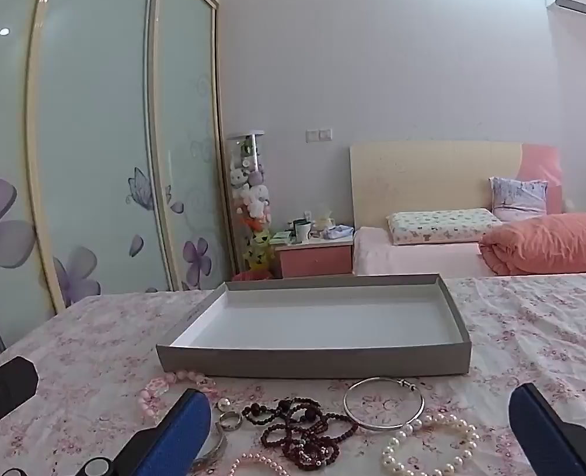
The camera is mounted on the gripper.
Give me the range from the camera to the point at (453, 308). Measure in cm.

37.1 cm

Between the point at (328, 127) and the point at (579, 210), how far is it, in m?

1.969 m

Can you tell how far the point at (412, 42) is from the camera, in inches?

83.4 in

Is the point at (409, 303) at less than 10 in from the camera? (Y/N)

N

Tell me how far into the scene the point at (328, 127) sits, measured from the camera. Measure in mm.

2342 mm

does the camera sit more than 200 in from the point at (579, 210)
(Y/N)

N

